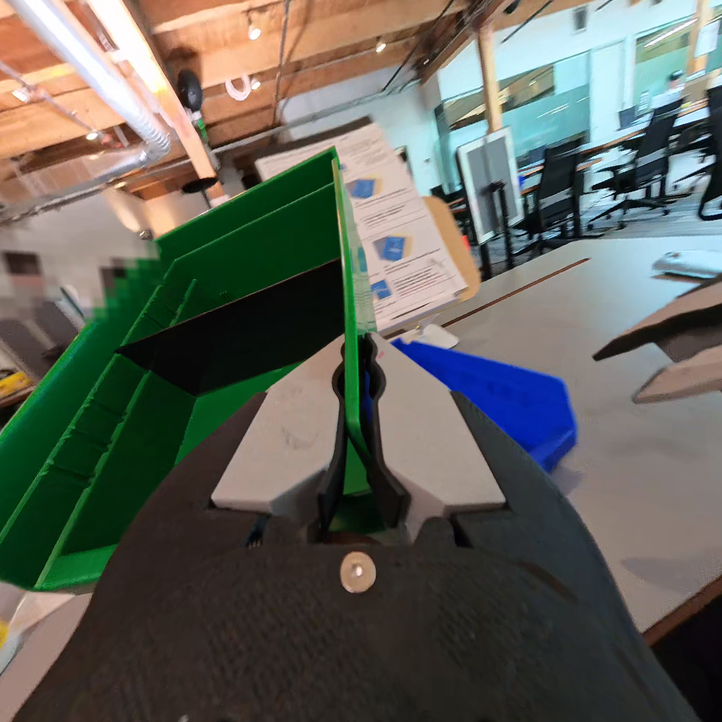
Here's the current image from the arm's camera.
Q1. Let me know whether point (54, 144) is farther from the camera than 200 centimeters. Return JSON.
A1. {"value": true}

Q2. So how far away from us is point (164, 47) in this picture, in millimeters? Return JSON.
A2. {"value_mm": 3538}

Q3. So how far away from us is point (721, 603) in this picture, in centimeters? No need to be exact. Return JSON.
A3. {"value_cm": 22}

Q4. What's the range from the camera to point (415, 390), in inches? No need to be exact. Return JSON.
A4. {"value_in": 4}

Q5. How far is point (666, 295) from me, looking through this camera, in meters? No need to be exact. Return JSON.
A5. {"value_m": 0.56}

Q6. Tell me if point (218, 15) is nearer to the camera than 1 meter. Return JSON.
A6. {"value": false}

